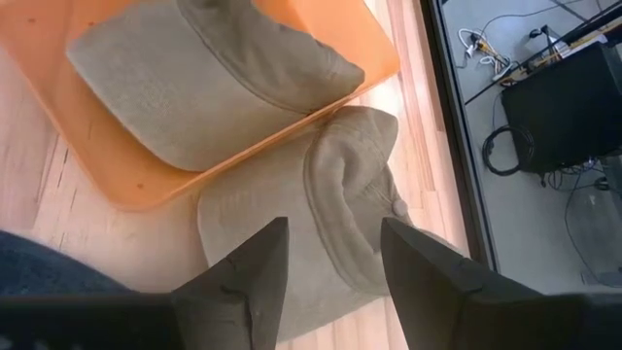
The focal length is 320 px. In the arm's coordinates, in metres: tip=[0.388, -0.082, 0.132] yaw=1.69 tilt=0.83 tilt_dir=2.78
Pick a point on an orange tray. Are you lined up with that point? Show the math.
Orange tray: at (139, 183)
Where the gripper would land if it went straight down: (234, 262)
Offset right in the picture: about -0.071 m
Offset up in the picture: about 0.047 m
Picture right, in the arm's axes = (cos(yaw), sin(yaw)) = (cos(1.69), sin(1.69)) = (-0.119, 0.993)
Picture up, in the arm's axes = (-sin(yaw), cos(yaw)) = (-0.993, -0.119)
Move = offset right * picture right + offset up * picture up = -0.071 * (-0.119, 0.993) + 0.047 * (-0.993, -0.119) = (-0.038, -0.076) m
New position = tip + move = (0.388, -0.082) + (-0.038, -0.076) = (0.350, -0.158) m
Distance to move = sqrt((-0.038)^2 + (-0.076)^2) = 0.085 m
Lined up (within 0.02 m)? 0.085 >= 0.02, so no
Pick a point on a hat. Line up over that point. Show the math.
Hat: at (316, 181)
Where the gripper would land if it went straight down: (234, 262)
Offset right in the picture: about 0.041 m
Offset up in the picture: about 0.054 m
Picture right, in the arm's axes = (cos(yaw), sin(yaw)) = (cos(1.69), sin(1.69)) = (-0.119, 0.993)
Picture up, in the arm's axes = (-sin(yaw), cos(yaw)) = (-0.993, -0.119)
Move = offset right * picture right + offset up * picture up = 0.041 * (-0.119, 0.993) + 0.054 * (-0.993, -0.119) = (-0.059, 0.034) m
New position = tip + move = (0.388, -0.082) + (-0.059, 0.034) = (0.329, -0.048) m
Distance to move = sqrt((-0.059)^2 + 0.034^2) = 0.068 m
Lined up to begin with (within 0.02 m)? 0.068 >= 0.02, so no
